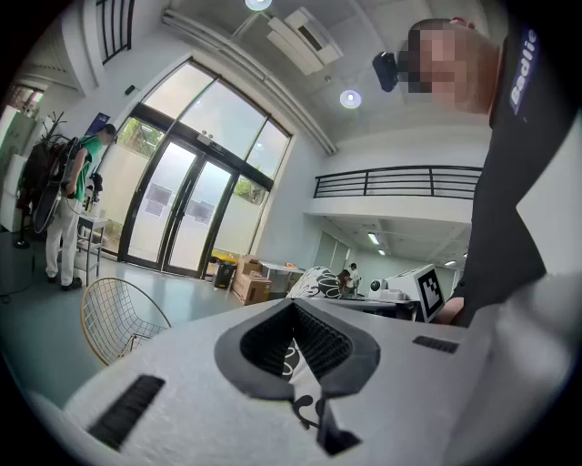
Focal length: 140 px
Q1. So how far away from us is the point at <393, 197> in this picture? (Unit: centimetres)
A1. It's 233.9 cm away.

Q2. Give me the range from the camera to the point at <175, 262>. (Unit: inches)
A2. 80.2 in from the camera.

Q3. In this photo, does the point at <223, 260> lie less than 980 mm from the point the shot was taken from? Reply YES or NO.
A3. NO

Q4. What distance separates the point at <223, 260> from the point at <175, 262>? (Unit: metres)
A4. Somewhere around 0.917 m.

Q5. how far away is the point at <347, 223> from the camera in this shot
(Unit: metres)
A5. It's roughly 4.163 m from the lens.

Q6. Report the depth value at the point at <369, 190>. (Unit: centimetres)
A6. 285.6 cm from the camera.

